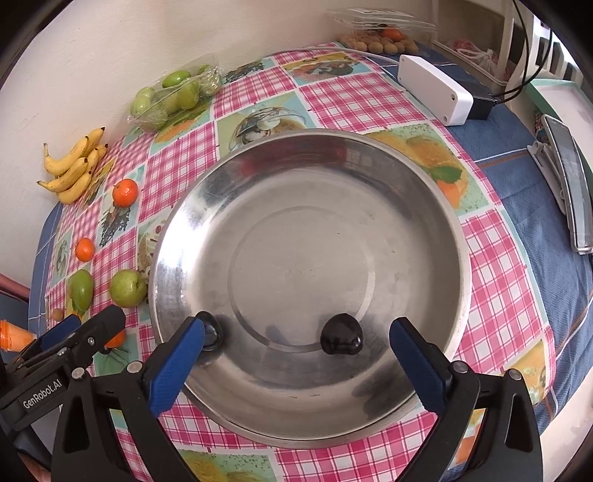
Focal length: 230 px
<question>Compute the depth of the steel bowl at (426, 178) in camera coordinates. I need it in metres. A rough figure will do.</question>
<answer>about 0.14 metres</answer>
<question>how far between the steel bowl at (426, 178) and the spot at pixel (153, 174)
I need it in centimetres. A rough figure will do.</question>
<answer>about 33 centimetres</answer>
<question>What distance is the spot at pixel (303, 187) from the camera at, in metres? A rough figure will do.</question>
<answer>about 0.19 metres</answer>
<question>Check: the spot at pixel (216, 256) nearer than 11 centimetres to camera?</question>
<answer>no</answer>
